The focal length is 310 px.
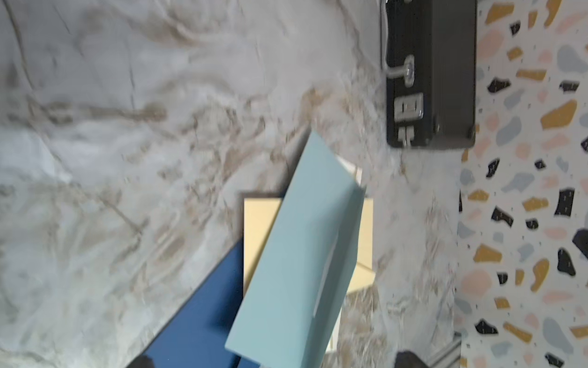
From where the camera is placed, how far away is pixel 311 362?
1.015 ft

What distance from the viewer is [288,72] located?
0.328 m

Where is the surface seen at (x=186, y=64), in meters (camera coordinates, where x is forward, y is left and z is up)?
(0.246, 0.086, 0.088)

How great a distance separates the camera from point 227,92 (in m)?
0.275

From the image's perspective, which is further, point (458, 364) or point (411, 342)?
point (458, 364)

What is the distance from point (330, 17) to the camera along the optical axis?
1.229 feet

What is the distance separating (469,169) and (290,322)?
0.609 m

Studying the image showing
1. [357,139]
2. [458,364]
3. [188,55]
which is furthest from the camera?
[458,364]

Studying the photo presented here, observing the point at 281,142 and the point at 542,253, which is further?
the point at 542,253

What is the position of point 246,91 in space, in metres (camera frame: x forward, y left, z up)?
(0.289, 0.045, 0.079)

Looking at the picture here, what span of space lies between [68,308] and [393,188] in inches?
16.79

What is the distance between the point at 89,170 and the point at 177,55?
0.104 m

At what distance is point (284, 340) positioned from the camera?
11.83 inches

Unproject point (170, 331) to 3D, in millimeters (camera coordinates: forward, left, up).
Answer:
(240, 98, -109)

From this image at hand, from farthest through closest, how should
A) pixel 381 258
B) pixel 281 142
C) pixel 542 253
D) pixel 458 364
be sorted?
pixel 458 364 → pixel 542 253 → pixel 381 258 → pixel 281 142

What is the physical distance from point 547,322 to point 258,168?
0.682m

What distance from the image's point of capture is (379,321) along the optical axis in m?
0.473

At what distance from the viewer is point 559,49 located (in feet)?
2.133

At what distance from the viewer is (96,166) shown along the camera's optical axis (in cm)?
20.2

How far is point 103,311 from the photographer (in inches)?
8.12

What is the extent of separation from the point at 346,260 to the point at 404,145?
19.3 centimetres

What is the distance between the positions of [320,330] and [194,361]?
0.128 meters
